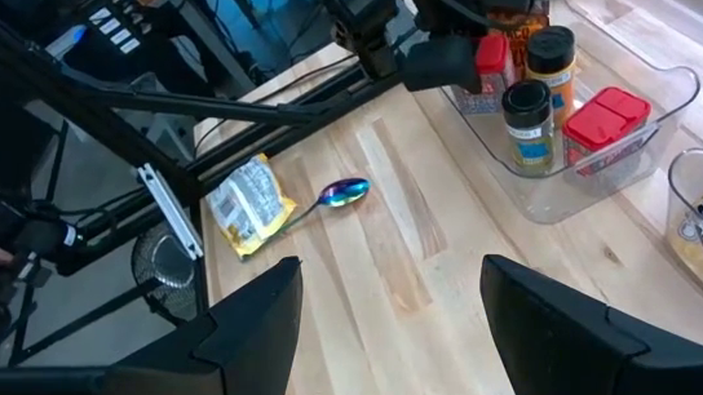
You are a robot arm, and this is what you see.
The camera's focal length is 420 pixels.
Tell me whether point x=640, y=30 is closer to the camera than point x=623, y=367. no
Tell me whether point x=511, y=106 is closer to the camera than point x=146, y=340. yes
Tell me whether point x=578, y=149 is closer to the camera than point x=570, y=363. no
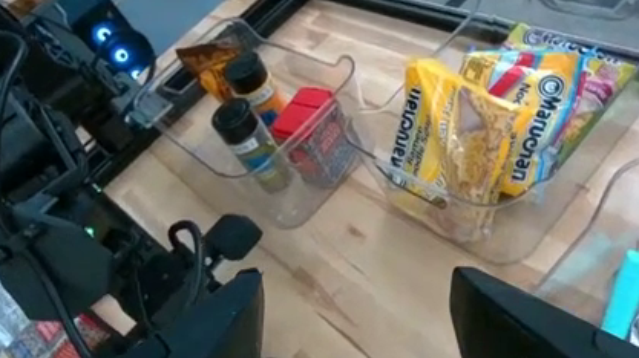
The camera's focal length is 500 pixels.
Tell me whether point x=101, y=49 is closer to the camera than point x=599, y=161. no
Tell me whether point x=534, y=164 is closer to the camera than point x=279, y=283. yes
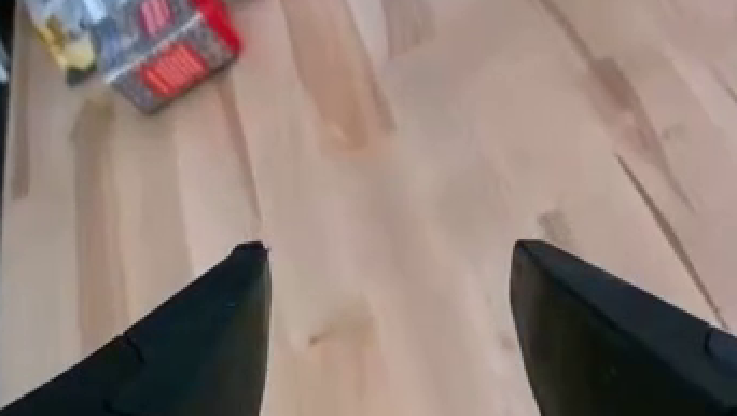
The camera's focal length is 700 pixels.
Tell me whether point x=367, y=39 is closer to the camera than point x=666, y=382. no
Tell me whether point x=606, y=182 is closer to the camera than point x=447, y=16. yes
